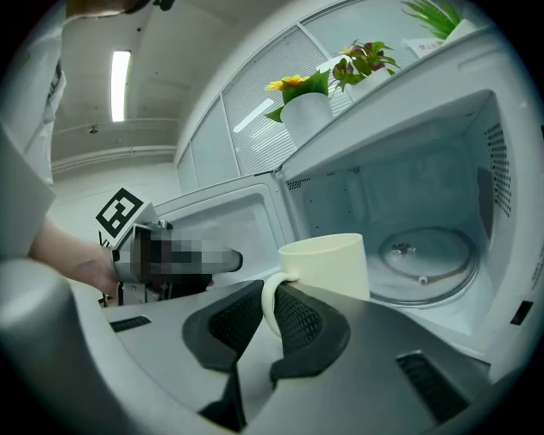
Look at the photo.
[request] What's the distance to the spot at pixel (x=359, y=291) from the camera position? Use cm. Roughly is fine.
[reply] 9
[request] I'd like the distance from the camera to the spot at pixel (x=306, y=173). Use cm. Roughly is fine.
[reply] 20
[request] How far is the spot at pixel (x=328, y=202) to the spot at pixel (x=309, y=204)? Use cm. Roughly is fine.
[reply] 6
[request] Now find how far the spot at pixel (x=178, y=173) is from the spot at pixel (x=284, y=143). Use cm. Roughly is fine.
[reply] 283
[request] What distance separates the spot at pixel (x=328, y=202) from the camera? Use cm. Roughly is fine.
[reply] 32
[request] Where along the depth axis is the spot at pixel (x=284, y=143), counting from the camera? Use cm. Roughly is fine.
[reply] 89
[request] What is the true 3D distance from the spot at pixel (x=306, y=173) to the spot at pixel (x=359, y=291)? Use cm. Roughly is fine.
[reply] 17
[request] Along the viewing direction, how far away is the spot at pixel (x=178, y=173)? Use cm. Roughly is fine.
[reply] 253
